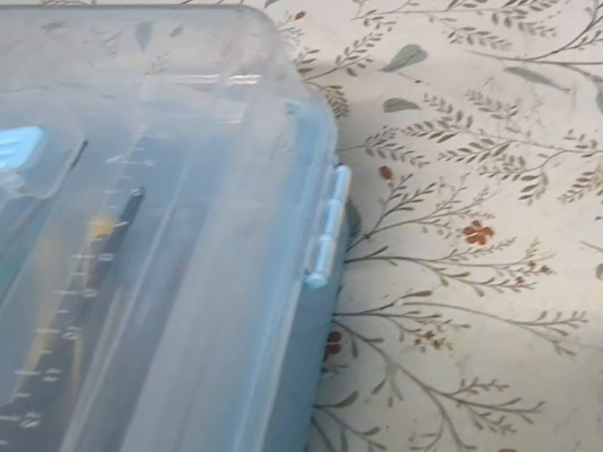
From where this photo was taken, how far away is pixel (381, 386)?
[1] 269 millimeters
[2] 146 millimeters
1
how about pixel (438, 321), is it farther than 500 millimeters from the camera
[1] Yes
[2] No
2
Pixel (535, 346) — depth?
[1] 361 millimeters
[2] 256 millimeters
2
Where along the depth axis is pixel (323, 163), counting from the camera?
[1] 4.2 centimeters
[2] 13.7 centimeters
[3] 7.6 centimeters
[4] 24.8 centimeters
4
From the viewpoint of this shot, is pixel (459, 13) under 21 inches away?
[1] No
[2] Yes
2
